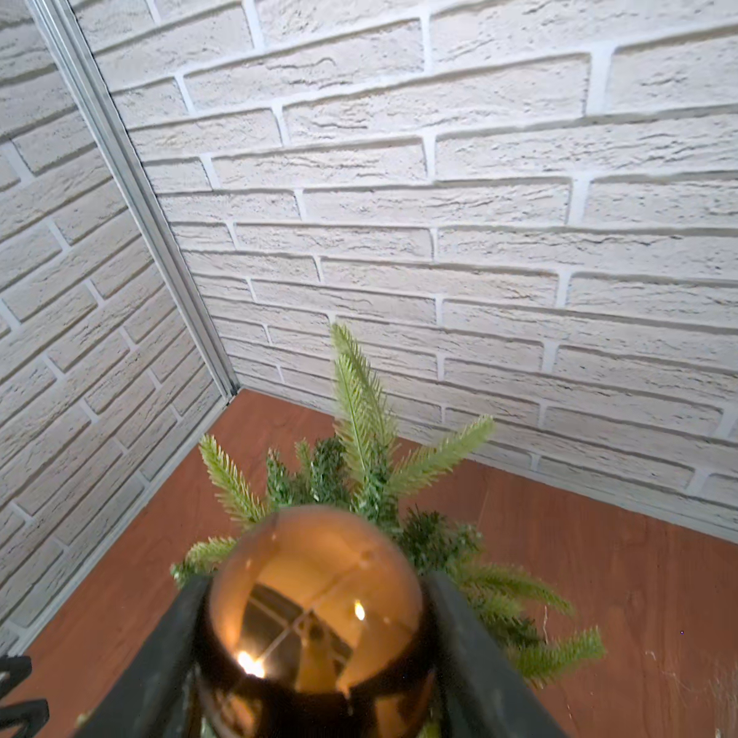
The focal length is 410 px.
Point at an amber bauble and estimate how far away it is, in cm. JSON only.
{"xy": [325, 685], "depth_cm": 6.8}
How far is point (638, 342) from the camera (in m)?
0.423
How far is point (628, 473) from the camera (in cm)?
53.0
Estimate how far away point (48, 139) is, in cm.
58.0
